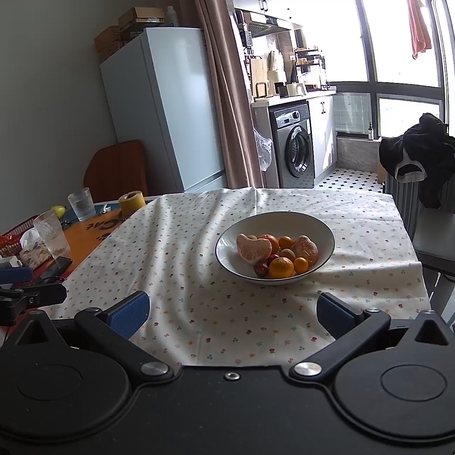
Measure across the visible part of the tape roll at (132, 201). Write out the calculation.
Actual size ≈ 7.9 cm
Opposite edges: (120, 208), (143, 197)
Size in the image = sqrt((143 - 120)^2 + (208 - 197)^2) = 25 px
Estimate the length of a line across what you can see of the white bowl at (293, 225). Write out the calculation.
Actual size ≈ 20.5 cm
Opposite edges: (215, 248), (334, 248)
Size in the image = 334 - 215 = 119 px
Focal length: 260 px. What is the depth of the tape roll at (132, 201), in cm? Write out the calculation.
Depth = focal length * actual size / size in the image = 260 * 7.9 / 25 = 82.2 cm
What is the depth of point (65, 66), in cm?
104.9
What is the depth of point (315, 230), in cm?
47.2
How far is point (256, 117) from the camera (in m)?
1.727
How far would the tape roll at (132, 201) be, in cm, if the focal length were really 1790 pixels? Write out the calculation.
Depth = focal length * actual size / size in the image = 1790 * 7.9 / 25 = 565.6 cm
